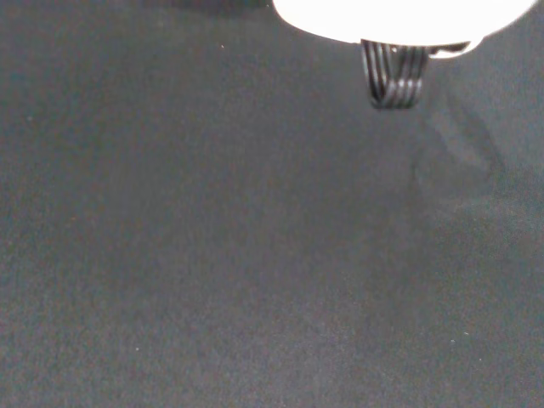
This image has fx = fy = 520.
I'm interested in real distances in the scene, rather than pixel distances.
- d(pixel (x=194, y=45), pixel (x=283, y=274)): 12 centimetres
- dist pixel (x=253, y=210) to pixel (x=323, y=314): 6 centimetres
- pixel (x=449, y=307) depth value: 25 centimetres
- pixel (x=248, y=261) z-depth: 25 centimetres
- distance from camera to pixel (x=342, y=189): 25 centimetres
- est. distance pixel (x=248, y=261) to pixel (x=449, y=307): 10 centimetres
